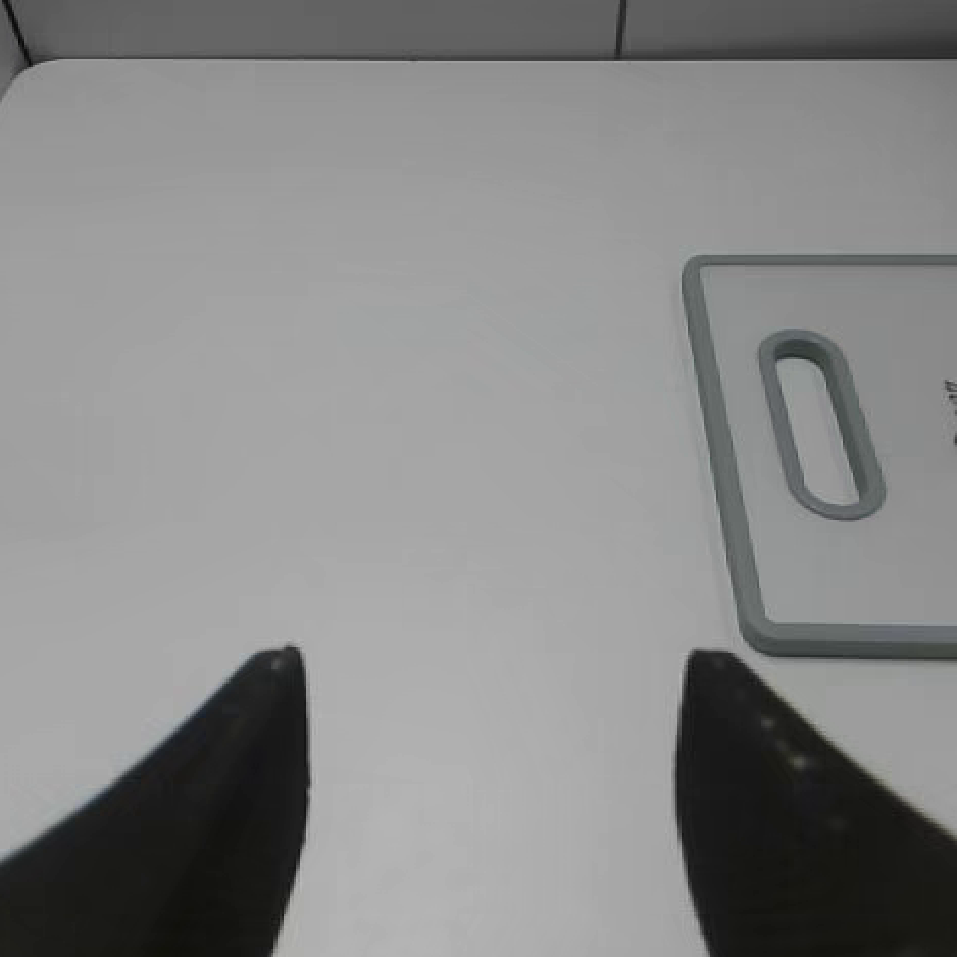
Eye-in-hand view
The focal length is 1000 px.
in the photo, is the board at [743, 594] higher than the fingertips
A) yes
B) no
A
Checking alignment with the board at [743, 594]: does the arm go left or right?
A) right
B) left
A
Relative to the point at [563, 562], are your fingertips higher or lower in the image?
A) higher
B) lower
B
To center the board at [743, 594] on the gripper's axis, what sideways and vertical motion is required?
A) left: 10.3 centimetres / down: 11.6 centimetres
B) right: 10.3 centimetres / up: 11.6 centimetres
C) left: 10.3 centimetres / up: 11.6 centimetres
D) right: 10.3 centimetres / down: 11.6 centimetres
D
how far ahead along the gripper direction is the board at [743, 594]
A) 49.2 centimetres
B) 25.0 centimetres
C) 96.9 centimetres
B
